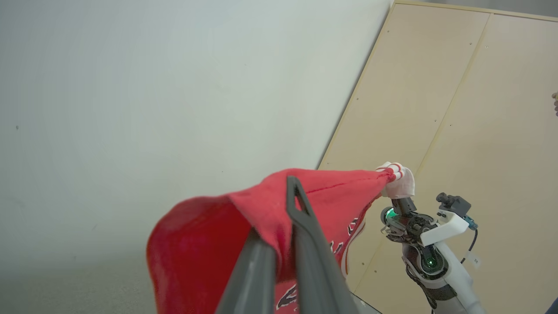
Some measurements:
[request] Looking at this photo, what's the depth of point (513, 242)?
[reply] about 0.609 metres
